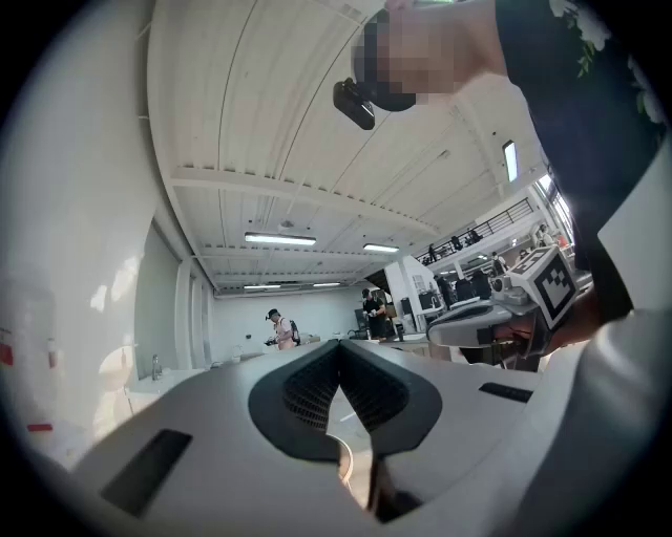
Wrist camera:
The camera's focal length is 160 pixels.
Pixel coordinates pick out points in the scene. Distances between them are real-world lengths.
From the point at (x=440, y=133), how far is the point at (x=342, y=164)?
=> 1.4 metres
How far is the point at (x=267, y=290) from me, looking through this camera?
=> 5.1 metres
Hey, which is nearer the camera, the point at (x=207, y=240) or the point at (x=342, y=164)?
=> the point at (x=342, y=164)
